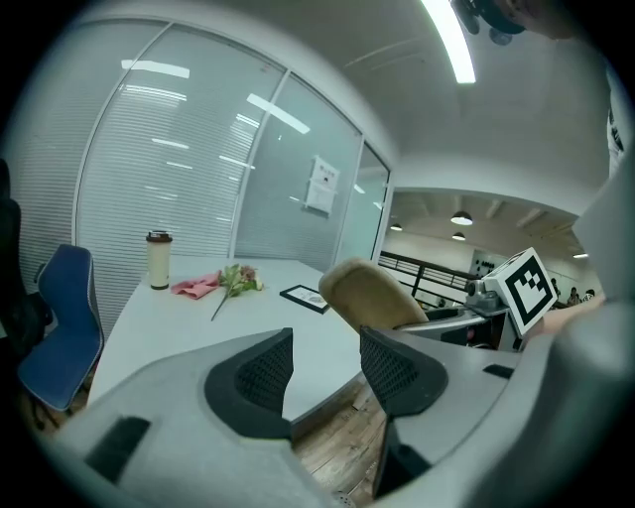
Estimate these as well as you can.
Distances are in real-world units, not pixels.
d(the point at x=257, y=308, the point at x=264, y=119) - 122.4 cm
extra camera distance the point at x=234, y=250 compared to the point at x=266, y=311 - 50.1 cm
the point at x=280, y=153 z-depth - 99.2 cm
depth at the point at x=395, y=225 - 388.7 cm
3D dist the point at x=395, y=225 to the point at x=266, y=311 - 419.4 cm
distance the point at x=234, y=250 to the point at x=280, y=153 - 80.0 cm
proximity winner the point at x=257, y=308 vs the point at x=264, y=119 - the point at x=257, y=308
